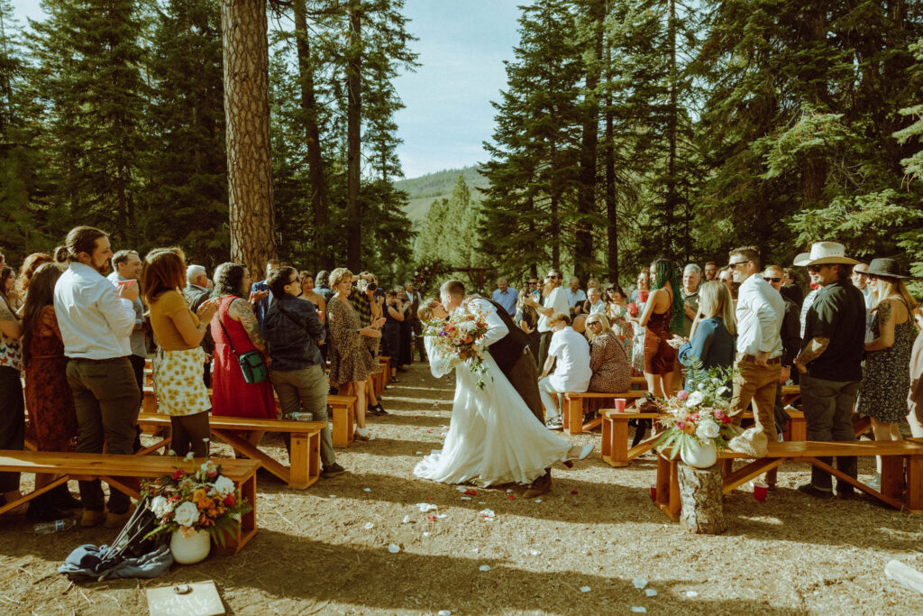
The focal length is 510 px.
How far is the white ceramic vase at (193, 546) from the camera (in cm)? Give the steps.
Edge pixels: (169, 546), (211, 546)
Real size ≈ 28.6 cm
Apparent size = 211 - 169 = 42 px
Distance = focal length · real size / apparent size = 510 · 28.6 / 42 = 347.3 cm
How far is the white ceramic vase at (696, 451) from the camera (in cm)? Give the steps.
Edge pixels: (679, 453), (717, 453)
Real size ≈ 29.8 cm
Apparent size = 717 - 679 = 38 px
Distance = focal length · real size / apparent size = 510 · 29.8 / 38 = 399.9 cm
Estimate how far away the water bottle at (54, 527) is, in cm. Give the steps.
Edge pixels: (33, 530), (76, 523)
Real size ≈ 34.3 cm
Apparent size = √((76 - 33)² + (530 - 523)²) = 44 px
Distance = focal length · real size / apparent size = 510 · 34.3 / 44 = 397.6 cm
